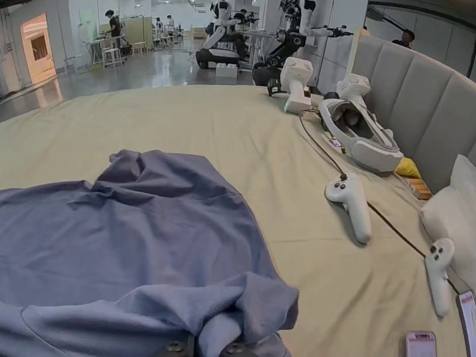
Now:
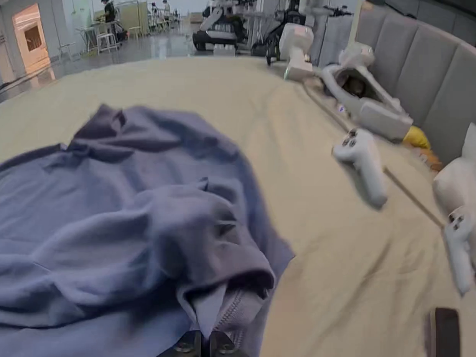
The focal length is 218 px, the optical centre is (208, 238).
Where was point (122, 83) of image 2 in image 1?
[132, 114]
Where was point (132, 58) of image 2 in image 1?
[137, 76]
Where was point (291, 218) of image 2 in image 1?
[286, 260]
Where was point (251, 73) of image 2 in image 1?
[253, 106]
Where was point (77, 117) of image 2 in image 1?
[90, 147]
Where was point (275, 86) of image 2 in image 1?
[275, 122]
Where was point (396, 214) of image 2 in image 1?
[379, 250]
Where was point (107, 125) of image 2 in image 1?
[128, 170]
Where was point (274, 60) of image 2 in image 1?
[274, 91]
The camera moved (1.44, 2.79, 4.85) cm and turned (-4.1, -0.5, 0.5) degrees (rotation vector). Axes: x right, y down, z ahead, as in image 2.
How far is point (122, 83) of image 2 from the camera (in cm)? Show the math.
In image 1: (132, 114)
Lens distortion: too large to triangulate
Depth by eye ≈ 45.1 cm
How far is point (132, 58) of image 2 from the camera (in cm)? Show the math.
In image 1: (137, 76)
Lens distortion: too large to triangulate
Depth by eye ≈ 271.3 cm
